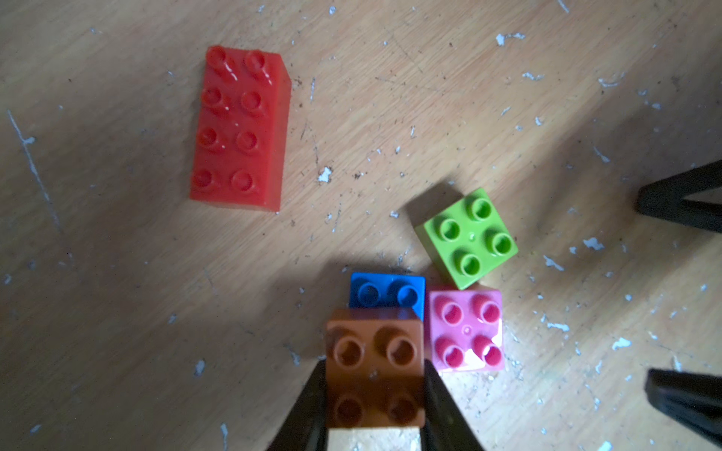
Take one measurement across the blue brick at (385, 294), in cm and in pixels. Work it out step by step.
Physical size ≈ 3.0 cm
Edges: (350, 292), (424, 298)
Apparent size = √((424 - 350)² + (298 - 292)²) = 74 px
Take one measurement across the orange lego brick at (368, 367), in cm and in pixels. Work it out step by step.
Physical size ≈ 3.1 cm
Edges: (326, 368), (423, 367)
Apparent size = √((423 - 326)² + (368 - 367)²) = 97 px
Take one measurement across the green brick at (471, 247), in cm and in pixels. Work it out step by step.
Physical size ≈ 3.1 cm
Edges: (447, 208), (488, 273)
Apparent size = √((488 - 447)² + (273 - 208)²) = 77 px
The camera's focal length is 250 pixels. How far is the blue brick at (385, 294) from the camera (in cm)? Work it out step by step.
Depth = focal length × physical size / apparent size = 250 × 3.0 / 74 = 10.1 cm
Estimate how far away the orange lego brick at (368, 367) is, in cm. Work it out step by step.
Depth = focal length × physical size / apparent size = 250 × 3.1 / 97 = 8.0 cm
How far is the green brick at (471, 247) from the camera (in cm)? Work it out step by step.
Depth = focal length × physical size / apparent size = 250 × 3.1 / 77 = 10.1 cm
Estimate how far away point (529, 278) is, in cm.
12.9
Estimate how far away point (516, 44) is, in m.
0.136
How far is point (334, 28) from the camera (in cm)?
13.0
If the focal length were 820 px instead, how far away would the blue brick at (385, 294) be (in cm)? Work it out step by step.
Depth = focal length × physical size / apparent size = 820 × 3.0 / 74 = 33.2 cm
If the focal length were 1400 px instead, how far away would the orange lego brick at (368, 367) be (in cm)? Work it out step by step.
Depth = focal length × physical size / apparent size = 1400 × 3.1 / 97 = 44.7 cm
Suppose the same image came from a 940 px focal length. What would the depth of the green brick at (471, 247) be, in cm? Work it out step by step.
Depth = focal length × physical size / apparent size = 940 × 3.1 / 77 = 37.8 cm
